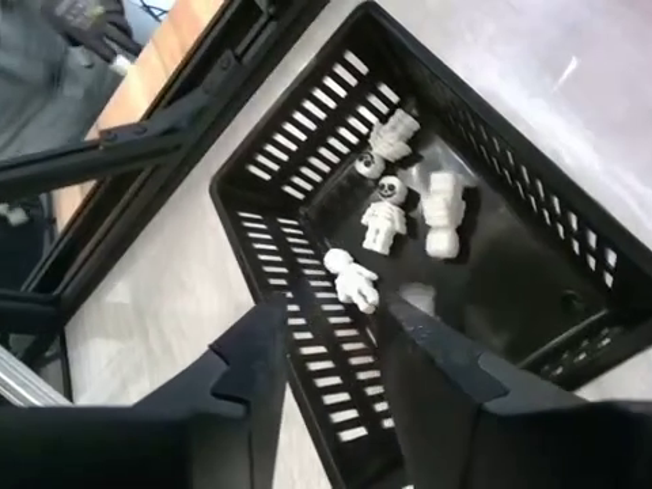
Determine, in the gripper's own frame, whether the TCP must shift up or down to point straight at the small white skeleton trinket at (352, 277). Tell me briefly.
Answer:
Go down.
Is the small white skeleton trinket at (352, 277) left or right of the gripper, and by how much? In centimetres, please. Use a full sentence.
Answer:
With respect to the gripper tips, the lateral displacement of the small white skeleton trinket at (352, 277) is 1.4 cm right.
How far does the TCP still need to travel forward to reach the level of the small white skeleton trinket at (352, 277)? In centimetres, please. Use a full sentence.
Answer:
Along the tool axis, the small white skeleton trinket at (352, 277) sits beyond the tool tip by 8.9 cm.
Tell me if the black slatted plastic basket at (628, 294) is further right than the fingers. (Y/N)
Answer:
Y
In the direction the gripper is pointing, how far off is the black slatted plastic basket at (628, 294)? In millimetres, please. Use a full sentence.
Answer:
To be level with the black slatted plastic basket at (628, 294), the gripper must still advance 13 mm.
